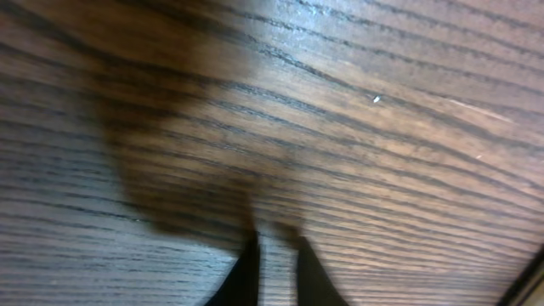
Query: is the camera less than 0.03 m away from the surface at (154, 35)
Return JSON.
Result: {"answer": false}
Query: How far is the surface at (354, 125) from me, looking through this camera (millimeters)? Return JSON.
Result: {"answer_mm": 84}
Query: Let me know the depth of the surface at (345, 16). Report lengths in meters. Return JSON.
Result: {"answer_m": 0.07}
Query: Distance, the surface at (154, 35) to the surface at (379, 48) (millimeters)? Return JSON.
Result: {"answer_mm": 57}
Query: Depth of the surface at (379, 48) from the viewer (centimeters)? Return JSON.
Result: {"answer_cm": 7}
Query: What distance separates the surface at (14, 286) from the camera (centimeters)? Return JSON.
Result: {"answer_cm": 8}
